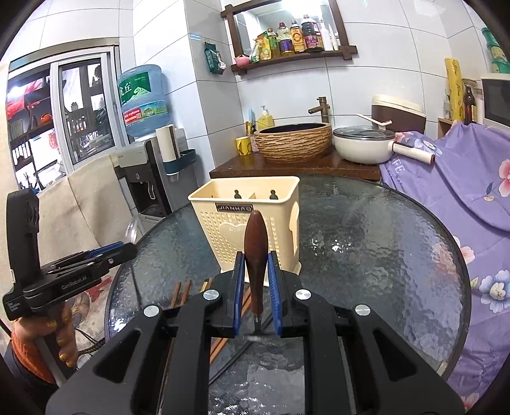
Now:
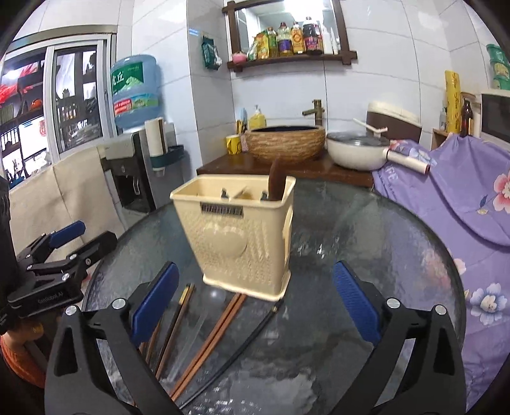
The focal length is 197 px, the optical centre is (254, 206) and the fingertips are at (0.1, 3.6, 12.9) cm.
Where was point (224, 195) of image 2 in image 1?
[237, 195]
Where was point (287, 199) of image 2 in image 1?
[291, 195]
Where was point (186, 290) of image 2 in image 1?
[205, 284]
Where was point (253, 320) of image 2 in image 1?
[265, 310]
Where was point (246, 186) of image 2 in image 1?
[256, 186]
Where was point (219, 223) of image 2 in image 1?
[233, 221]
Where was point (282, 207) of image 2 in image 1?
[288, 202]
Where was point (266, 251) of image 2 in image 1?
[275, 243]
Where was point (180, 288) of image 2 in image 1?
[199, 283]
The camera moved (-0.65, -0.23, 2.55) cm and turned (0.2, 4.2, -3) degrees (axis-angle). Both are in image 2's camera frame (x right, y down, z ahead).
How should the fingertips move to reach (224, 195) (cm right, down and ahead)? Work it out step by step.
Match in image 1: (237, 195)
Lens distortion: small
Corrected for the turn = (237, 195) rotated by (-0.2, -4.2, 3) degrees = (223, 194)
Parallax in x = 223 - 224 = -1 px, too small to triangulate
Depth ~ 27.9 cm
Right of the camera = (x - centre x) * depth / focal length = (224 - 254) * 27.9 / 197 = -4.2 cm
Down from the camera = (y - centre y) * depth / focal length = (195 - 206) * 27.9 / 197 = -1.6 cm
From the fingertips = (right, down, depth) - fingertips = (-4.2, -1.6, 27.9) - (0.1, 3.6, 12.9) = (-4.3, -5.2, 15.0) cm
Would the fingertips close on that exact spot? no
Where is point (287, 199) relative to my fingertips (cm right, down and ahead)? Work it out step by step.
Match in image 1: (291, 195)
Lens distortion: small
Corrected for the turn = (291, 195) rotated by (-0.2, -4.2, 3) degrees = (277, 197)
Parallax in x = 277 - 287 = -10 px
Pixels from centre = 277 - 254 = 23 px
Depth = (focal length * move right - pixels from centre * move ahead) / parallax = (197 * (-0.65) - 23 * 2.55) / (-10) = (-128.05 - 58.65) / (-10) = -186.7 / (-10) = 18.7 cm
Right of the camera = (x - centre x) * depth / focal length = (287 - 254) * 18.7 / 197 = 3.1 cm
Down from the camera = (y - centre y) * depth / focal length = (199 - 206) * 18.7 / 197 = -0.7 cm
From the fingertips = (right, down, depth) - fingertips = (3.1, -0.7, 18.7) - (0.1, 3.6, 12.9) = (3.0, -4.3, 5.8) cm
Would the fingertips close on that exact spot? no
